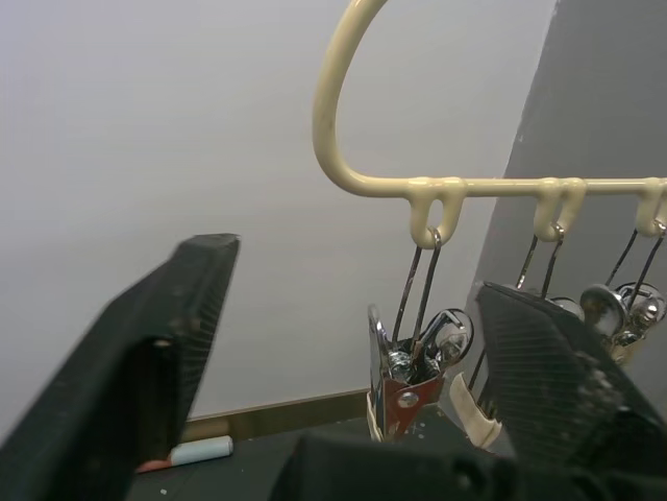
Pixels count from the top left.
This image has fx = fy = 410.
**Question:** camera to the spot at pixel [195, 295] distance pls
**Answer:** 7 centimeters or so.

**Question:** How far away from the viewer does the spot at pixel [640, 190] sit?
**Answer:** Depth: 22 centimeters.

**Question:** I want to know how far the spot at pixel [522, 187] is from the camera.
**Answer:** Roughly 18 centimeters from the viewpoint.

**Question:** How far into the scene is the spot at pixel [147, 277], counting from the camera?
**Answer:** It's roughly 8 centimeters from the lens.

